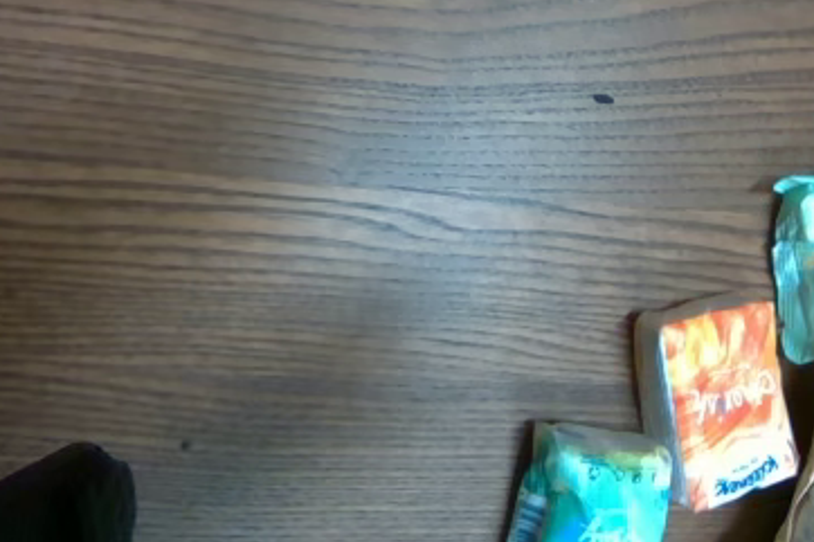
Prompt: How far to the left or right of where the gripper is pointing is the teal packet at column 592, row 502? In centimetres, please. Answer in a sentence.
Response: The lateral move that lines the hand up with the teal packet at column 592, row 502 is 4.3 centimetres right.

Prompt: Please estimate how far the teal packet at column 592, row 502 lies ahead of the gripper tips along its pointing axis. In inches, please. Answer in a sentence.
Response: The approach depth from the fingertips to the teal packet at column 592, row 502 is about 4.7 inches.

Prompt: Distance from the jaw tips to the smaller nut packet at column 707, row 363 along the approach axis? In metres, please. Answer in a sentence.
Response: In the pointing direction, the distance still to close between the jaws and the smaller nut packet at column 707, row 363 is 0.157 metres.

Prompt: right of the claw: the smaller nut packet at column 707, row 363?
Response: Yes

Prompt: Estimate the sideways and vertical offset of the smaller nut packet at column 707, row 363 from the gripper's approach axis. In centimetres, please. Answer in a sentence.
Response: Aligning the claw with the smaller nut packet at column 707, row 363 in the tool frame takes 8.9 centimetres right and 9.5 centimetres down.

